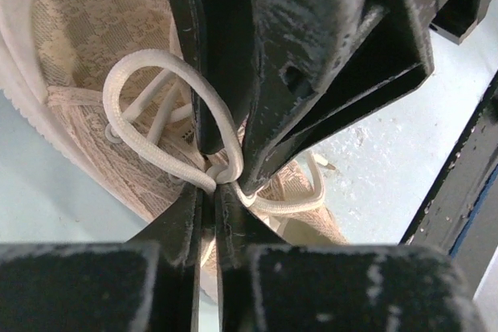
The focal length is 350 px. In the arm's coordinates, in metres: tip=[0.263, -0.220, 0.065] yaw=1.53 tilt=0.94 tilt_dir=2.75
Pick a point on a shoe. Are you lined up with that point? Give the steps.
Shoe: at (63, 8)
Where the gripper would land if lowered vertically: (167, 168)
Gap right in the image: about -0.058 m
Gap up in the image: about 0.069 m
Image right, in the arm's axes = (cos(yaw), sin(yaw)) = (cos(1.53), sin(1.53)) = (0.041, 0.999)
Image up, in the arm's axes = (-sin(yaw), cos(yaw)) = (-0.999, 0.041)
Move = gap right * image right + gap up * image up = -0.058 * (0.041, 0.999) + 0.069 * (-0.999, 0.041) = (-0.071, -0.055) m
Target = tip + move = (0.263, -0.220) + (-0.071, -0.055) = (0.192, -0.275) m
Distance to move = sqrt((-0.071)^2 + (-0.055)^2) = 0.090 m
Lined up (within 0.02 m)? 0.090 >= 0.02, so no
